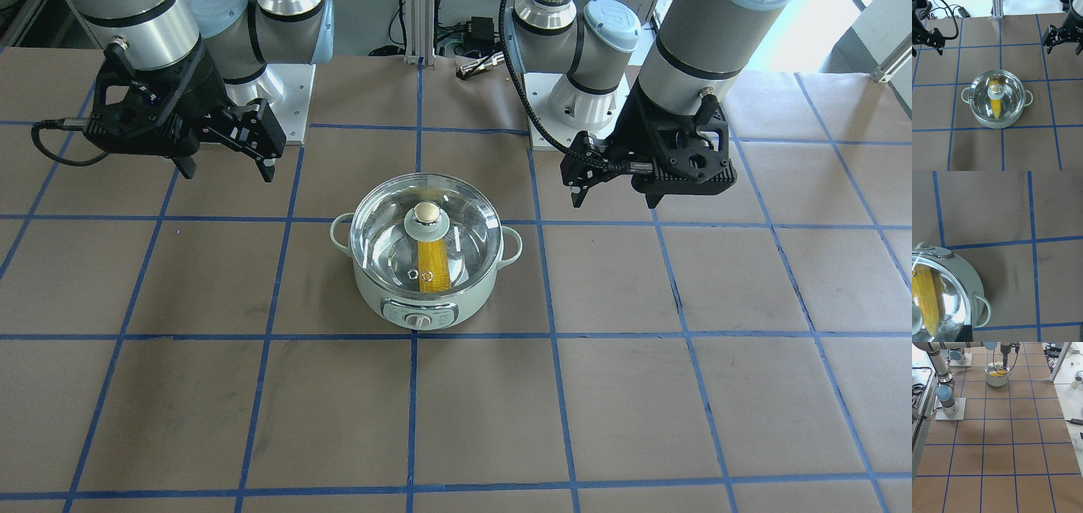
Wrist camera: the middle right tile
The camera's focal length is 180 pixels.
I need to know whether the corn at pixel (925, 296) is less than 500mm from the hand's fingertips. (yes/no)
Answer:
Yes.
